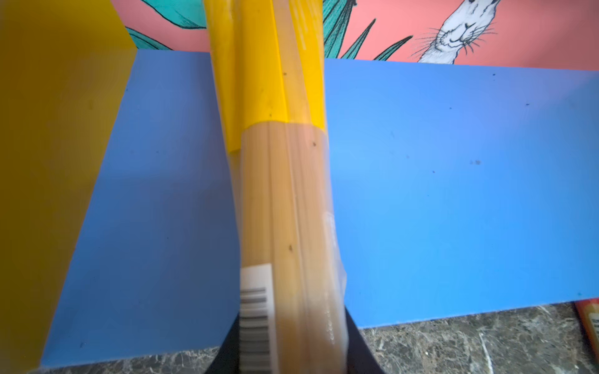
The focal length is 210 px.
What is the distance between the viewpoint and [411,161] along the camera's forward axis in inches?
6.32

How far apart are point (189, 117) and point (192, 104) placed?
0.01m

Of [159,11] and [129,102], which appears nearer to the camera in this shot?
[129,102]

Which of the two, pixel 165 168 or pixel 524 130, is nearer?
pixel 165 168

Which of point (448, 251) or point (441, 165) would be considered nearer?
point (448, 251)

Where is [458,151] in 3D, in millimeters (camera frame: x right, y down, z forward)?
(133, -22, 170)

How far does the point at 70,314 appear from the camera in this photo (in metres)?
0.10

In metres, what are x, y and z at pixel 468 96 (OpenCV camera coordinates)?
(0.164, -0.074, 0.198)

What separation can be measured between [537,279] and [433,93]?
150 millimetres

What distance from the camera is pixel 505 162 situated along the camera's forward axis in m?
0.17

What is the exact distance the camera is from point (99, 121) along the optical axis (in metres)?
0.13

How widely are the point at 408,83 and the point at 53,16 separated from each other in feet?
0.80

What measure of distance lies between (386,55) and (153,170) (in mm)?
320

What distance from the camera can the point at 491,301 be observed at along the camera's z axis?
0.417 feet

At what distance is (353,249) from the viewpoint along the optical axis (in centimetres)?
13.0

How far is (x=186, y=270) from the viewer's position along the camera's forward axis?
11.6 cm

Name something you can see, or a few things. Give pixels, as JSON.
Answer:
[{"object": "yellow-ended spaghetti pack", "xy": [285, 200]}]

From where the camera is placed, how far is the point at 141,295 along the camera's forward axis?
0.358 feet
